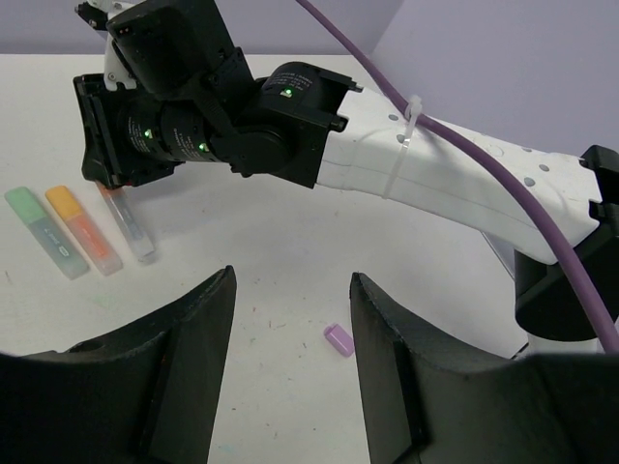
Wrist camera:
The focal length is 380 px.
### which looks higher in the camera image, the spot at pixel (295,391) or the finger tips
In the camera image, the finger tips appear higher than the spot at pixel (295,391).

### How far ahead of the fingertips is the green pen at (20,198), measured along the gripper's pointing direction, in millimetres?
Something like 203 millimetres.

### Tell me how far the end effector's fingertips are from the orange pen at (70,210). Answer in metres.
Around 0.382 metres, I'd say.

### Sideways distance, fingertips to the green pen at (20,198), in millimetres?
309 millimetres left, approximately.

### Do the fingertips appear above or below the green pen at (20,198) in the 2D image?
In the 2D image, the fingertips are below the green pen at (20,198).

